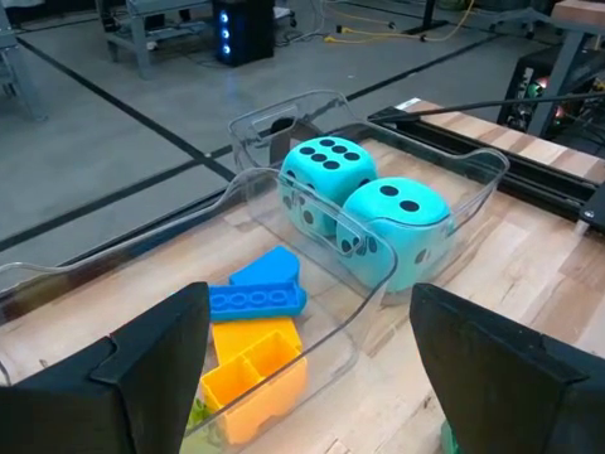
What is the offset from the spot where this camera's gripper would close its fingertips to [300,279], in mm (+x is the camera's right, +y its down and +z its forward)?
(-6, 33, 307)

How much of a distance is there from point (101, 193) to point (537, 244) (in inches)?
81.01

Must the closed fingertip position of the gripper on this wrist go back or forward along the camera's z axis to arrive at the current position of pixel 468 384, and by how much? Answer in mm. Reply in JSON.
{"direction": "back", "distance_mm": 28}

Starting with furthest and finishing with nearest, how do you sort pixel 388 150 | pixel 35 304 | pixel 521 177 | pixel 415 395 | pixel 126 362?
pixel 388 150 → pixel 521 177 → pixel 35 304 → pixel 415 395 → pixel 126 362

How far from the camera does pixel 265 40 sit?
3.674 meters

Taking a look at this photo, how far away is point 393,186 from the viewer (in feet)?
1.308

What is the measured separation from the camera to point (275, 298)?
1.109ft

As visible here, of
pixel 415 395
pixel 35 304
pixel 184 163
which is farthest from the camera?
pixel 184 163

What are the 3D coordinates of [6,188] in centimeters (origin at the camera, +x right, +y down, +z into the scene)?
(-158.4, -20.6, 207.7)

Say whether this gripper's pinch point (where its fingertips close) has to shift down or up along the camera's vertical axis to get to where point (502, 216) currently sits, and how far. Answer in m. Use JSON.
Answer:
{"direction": "up", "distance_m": 0.033}

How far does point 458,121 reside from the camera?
2.323 feet

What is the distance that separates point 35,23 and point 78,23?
1.611 feet

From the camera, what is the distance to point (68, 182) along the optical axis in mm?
2129

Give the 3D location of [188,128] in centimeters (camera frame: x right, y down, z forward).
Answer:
(-75.4, -65.1, 265.2)

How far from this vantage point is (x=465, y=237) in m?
0.476

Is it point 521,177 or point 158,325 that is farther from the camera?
point 521,177

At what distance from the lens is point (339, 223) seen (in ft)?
1.300

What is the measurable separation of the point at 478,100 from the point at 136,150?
2.416m

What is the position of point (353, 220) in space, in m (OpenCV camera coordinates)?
(0.045, -0.006, 0.373)

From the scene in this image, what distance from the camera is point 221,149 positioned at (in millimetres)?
2431

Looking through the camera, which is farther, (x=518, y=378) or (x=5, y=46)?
(x=5, y=46)

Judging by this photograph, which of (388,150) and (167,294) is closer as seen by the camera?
(167,294)

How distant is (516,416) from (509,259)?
0.423 m

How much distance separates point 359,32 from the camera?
4566 mm

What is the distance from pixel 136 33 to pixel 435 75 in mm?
2430

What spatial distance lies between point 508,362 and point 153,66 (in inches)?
157.97

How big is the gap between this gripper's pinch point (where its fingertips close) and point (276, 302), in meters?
0.225
